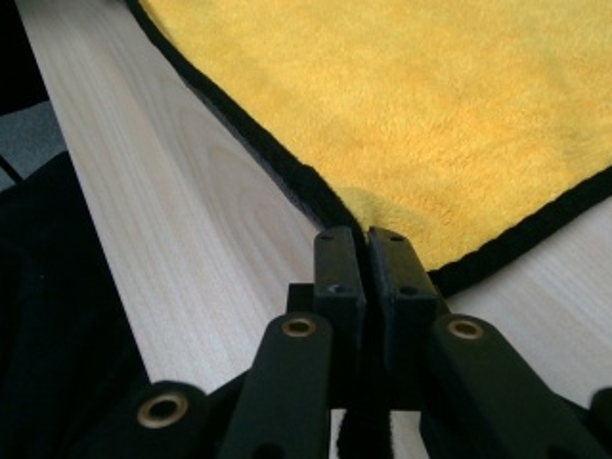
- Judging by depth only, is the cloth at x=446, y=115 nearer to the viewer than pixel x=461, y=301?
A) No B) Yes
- A
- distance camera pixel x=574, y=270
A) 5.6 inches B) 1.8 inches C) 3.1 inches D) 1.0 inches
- A
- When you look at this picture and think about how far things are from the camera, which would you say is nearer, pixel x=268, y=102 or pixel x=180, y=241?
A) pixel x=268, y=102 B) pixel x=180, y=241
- B
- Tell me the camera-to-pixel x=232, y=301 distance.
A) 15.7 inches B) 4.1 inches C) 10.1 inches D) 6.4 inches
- D
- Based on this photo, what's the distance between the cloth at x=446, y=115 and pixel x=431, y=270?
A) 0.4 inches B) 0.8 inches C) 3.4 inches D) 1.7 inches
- C
